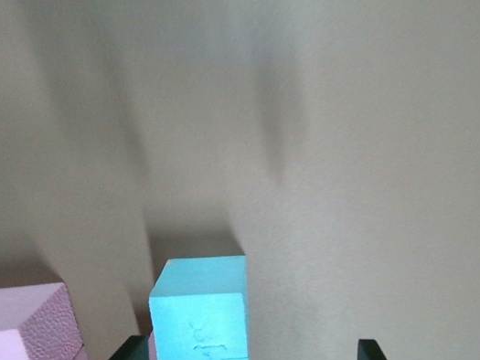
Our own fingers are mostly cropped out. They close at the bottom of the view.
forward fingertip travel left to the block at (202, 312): 4.4 cm
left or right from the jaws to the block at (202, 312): Left
